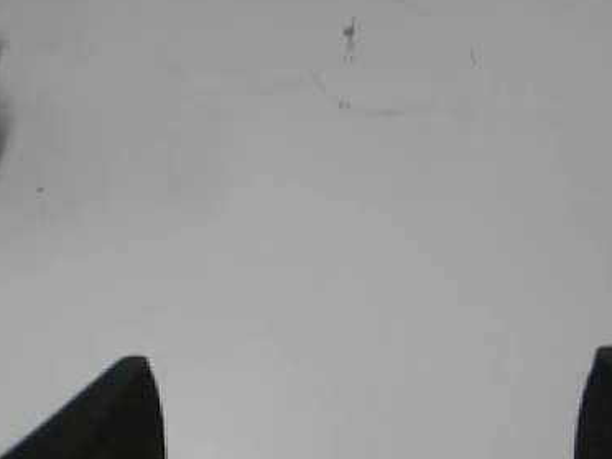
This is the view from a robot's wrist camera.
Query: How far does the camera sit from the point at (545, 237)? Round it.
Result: Around 36 cm.
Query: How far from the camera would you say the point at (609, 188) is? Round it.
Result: 37 cm or so.
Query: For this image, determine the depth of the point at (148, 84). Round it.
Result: I'd say 43 cm.
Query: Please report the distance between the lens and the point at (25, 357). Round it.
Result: About 35 cm.
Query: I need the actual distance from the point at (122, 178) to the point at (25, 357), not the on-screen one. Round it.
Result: About 10 cm.
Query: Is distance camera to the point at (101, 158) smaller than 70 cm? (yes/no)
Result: yes
